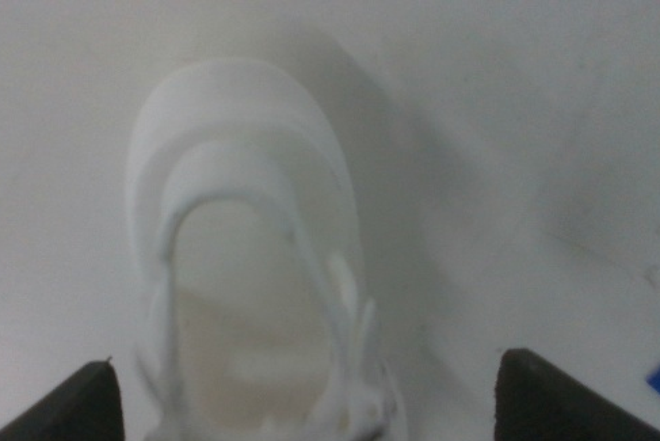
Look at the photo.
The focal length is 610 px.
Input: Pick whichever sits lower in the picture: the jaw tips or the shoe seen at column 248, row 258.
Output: the jaw tips
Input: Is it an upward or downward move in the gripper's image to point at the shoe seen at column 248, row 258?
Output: up
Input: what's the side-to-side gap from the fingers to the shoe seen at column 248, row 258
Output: 1.4 cm left
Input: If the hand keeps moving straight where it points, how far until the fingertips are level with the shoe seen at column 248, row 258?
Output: 3.4 cm
